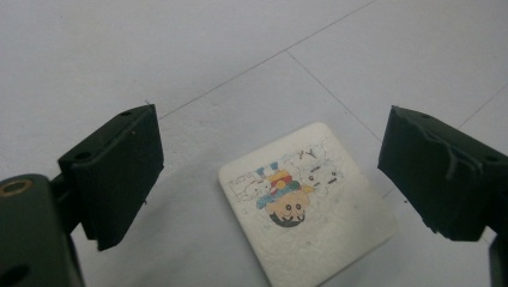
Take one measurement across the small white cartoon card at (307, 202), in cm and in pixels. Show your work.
True size: about 5.8 cm
Endpoints: (276, 142), (342, 268)
Size in the image = sqrt((342 - 276)^2 + (268 - 142)^2) = 142 px
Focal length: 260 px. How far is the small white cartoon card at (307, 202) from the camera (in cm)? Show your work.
Distance = focal length * true size / size in the image = 260 * 5.8 / 142 = 10.6 cm
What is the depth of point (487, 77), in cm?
14.9
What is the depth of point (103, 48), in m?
0.148
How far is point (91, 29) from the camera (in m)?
0.154
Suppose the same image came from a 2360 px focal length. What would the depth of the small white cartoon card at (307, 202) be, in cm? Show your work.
Distance = focal length * true size / size in the image = 2360 * 5.8 / 142 = 96.4 cm
